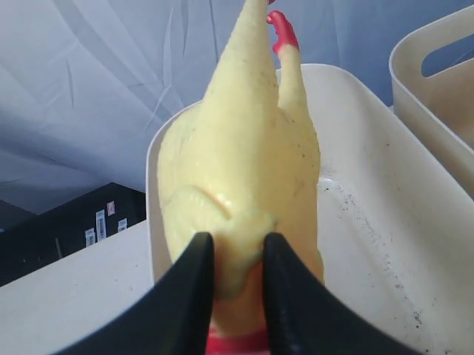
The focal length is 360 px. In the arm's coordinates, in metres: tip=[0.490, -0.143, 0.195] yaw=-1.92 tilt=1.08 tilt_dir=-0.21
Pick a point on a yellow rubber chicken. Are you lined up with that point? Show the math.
Yellow rubber chicken: at (244, 170)
Where the gripper would land if lowered vertically: (241, 259)
Error right in the image ≈ 0.006 m
Error up in the image ≈ 0.018 m
Image right, in the arm's axes = (cos(yaw), sin(yaw)) = (cos(-1.92), sin(-1.92)) = (-0.342, -0.940)
Image up, in the arm's axes = (-sin(yaw), cos(yaw)) = (0.940, -0.342)
Move = error right × image right + error up × image up = 0.006 × (-0.342, -0.940) + 0.018 × (0.940, -0.342) = (0.015, -0.012) m
Goal = tip + move = (0.490, -0.143) + (0.015, -0.012) = (0.505, -0.155) m
Distance to move = √(0.015² + (-0.012)²) = 0.019 m
Lined up (within 0.02 m)? 0.019 < 0.02, so yes
